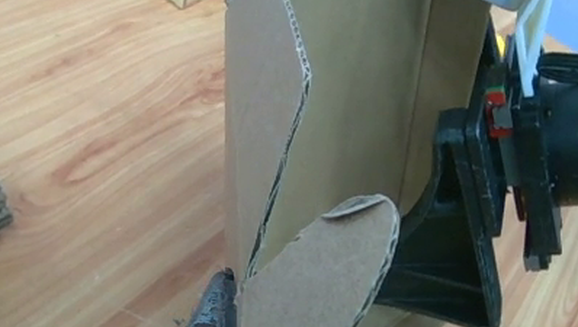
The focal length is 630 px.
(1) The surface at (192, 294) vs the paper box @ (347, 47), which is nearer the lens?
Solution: paper box @ (347, 47)
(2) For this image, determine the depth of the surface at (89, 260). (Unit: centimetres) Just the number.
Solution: 33.7
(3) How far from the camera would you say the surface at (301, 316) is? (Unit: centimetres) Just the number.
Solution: 8.2
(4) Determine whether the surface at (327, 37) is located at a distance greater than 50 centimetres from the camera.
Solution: no
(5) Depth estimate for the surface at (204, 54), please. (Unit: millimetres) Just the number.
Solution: 494
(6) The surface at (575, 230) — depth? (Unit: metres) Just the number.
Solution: 0.496
